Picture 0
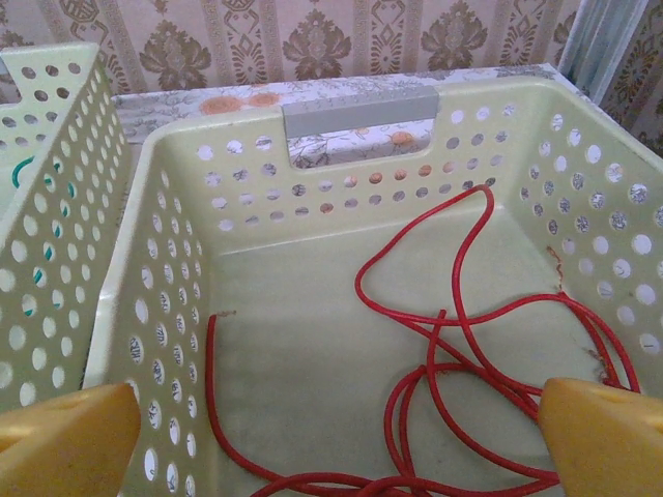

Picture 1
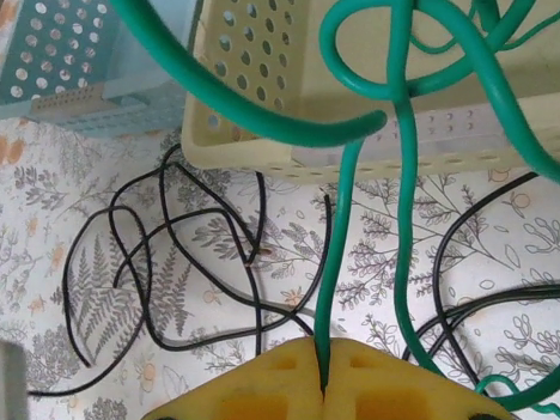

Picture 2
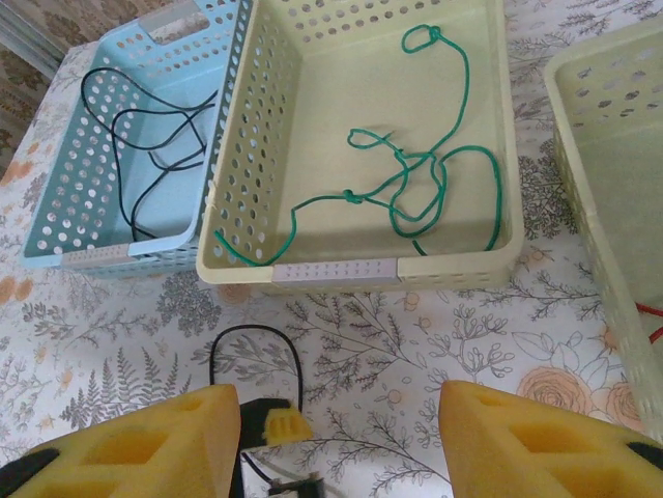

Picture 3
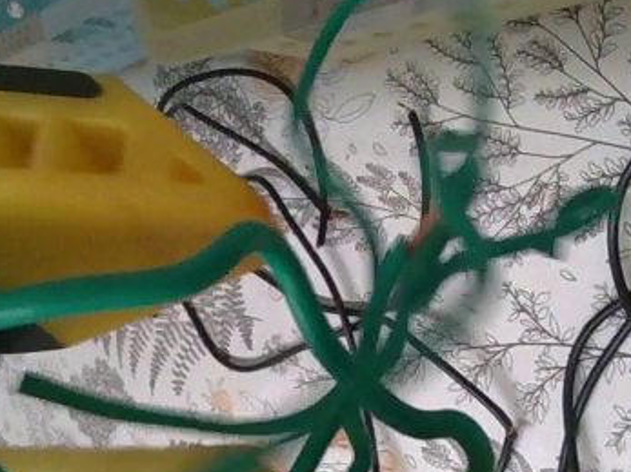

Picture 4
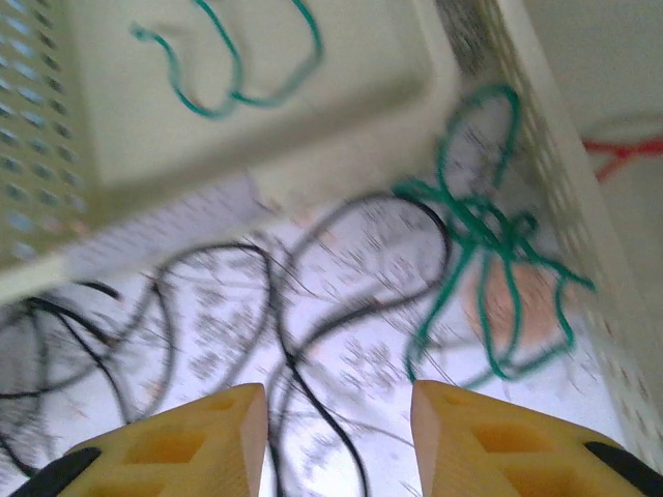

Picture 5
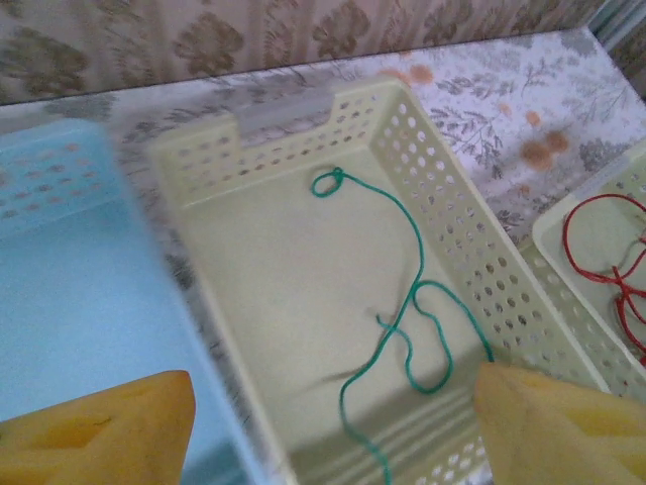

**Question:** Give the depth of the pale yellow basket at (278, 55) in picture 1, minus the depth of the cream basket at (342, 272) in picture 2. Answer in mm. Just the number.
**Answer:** 43

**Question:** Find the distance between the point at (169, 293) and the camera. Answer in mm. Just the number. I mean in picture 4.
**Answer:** 228

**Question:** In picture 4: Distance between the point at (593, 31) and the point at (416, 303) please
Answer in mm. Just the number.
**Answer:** 140

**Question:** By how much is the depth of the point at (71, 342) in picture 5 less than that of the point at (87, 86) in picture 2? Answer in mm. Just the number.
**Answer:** 176

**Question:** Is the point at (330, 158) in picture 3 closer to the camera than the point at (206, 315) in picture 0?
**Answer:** No

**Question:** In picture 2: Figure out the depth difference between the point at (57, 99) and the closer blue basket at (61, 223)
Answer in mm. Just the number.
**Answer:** 242

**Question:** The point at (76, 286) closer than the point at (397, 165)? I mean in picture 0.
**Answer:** Yes

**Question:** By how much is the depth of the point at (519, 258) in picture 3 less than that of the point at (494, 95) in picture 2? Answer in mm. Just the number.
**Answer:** 91

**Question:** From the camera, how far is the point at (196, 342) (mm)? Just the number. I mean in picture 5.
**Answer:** 216

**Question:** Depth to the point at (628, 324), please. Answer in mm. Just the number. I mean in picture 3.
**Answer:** 210

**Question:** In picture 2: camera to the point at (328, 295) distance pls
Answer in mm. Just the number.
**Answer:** 325

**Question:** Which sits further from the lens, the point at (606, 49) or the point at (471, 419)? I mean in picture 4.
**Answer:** point at (606, 49)

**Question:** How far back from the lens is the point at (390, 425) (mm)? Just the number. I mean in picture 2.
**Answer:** 270

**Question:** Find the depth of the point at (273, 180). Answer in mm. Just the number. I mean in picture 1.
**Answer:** 294

